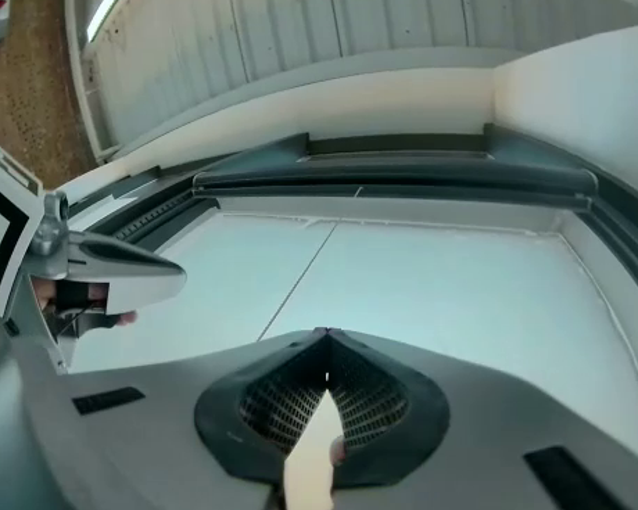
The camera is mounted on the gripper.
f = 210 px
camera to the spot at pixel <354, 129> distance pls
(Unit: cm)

The camera is 88.8 cm from the spot at pixel <354, 129>.

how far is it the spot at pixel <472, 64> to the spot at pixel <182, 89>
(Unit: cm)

Just about 216.5 cm.

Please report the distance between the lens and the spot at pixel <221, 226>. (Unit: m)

Looks like 0.460 m.

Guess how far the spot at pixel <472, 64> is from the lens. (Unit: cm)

Roughly 55.8 cm from the viewpoint.

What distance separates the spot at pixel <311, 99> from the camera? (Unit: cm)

I'd estimate 86.4 cm.

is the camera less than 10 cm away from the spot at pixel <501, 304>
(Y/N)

N

